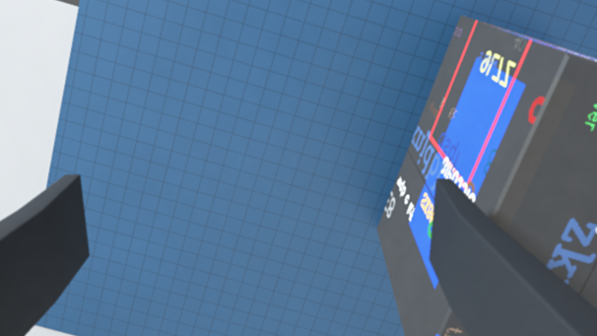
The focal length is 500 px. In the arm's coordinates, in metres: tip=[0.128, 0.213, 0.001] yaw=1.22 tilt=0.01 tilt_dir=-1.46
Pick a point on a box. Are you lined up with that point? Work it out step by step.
Box: pixel (524, 170)
Spot straight below the gripper: (277, 110)
Offset right in the image ≈ 0.069 m
Offset up in the image ≈ 0.012 m, ignoring height (the point only appears below the landing spot because of the viewpoint)
Image right, in the arm's axes = (cos(yaw), sin(yaw)) = (cos(1.22), sin(1.22)) = (0.344, 0.939)
Image up, in the arm's axes = (-sin(yaw), cos(yaw)) = (-0.939, 0.344)
Move = offset right × image right + offset up × image up = 0.069 × (0.344, 0.939) + 0.012 × (-0.939, 0.344) = (0.012, 0.069) m
Goal = tip + move = (0.128, 0.213) + (0.012, 0.069) = (0.140, 0.282) m
Distance to move = √(0.012² + 0.069²) = 0.070 m
Lined up (within 0.02 m)? 0.070 ≥ 0.02, so no
